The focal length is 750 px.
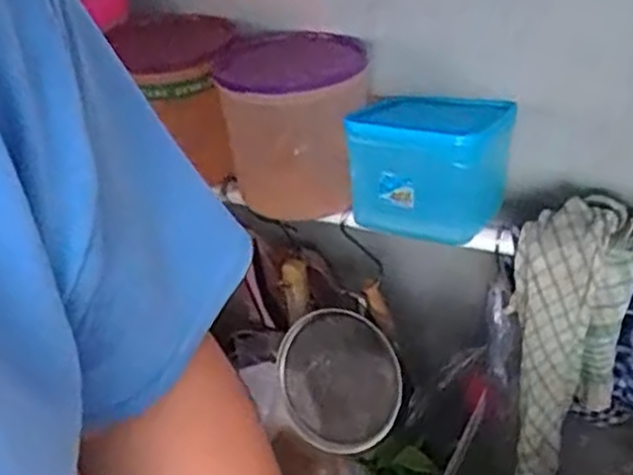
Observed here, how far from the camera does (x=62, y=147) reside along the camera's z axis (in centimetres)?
26.6

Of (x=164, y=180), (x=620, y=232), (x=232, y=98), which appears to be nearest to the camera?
(x=164, y=180)

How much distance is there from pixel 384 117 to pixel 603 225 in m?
0.206

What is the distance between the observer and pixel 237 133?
2.359 ft

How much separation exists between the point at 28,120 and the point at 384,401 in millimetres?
611

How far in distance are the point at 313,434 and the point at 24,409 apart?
617mm

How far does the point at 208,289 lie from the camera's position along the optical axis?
1.293 ft

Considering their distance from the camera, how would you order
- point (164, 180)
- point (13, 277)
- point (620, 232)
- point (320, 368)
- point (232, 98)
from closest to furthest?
point (13, 277)
point (164, 180)
point (620, 232)
point (232, 98)
point (320, 368)

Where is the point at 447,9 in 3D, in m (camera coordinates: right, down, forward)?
(0.140, -0.243, 0.800)

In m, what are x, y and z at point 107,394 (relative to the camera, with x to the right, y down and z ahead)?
(-0.097, 0.073, 0.354)

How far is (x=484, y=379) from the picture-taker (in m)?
0.748

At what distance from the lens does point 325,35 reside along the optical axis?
0.731m

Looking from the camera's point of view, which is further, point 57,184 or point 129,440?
point 129,440

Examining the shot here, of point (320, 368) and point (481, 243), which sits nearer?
point (481, 243)

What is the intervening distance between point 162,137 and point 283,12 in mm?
447

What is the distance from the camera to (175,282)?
0.370 metres

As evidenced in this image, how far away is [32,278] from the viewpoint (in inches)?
10.19

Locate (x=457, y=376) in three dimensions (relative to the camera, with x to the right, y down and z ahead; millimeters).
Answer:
(145, 143, 770)

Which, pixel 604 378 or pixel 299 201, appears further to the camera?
pixel 299 201

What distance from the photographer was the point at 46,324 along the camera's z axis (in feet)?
0.895

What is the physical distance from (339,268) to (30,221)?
69.9cm

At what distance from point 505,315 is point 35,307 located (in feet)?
1.698

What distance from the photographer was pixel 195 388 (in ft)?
1.337
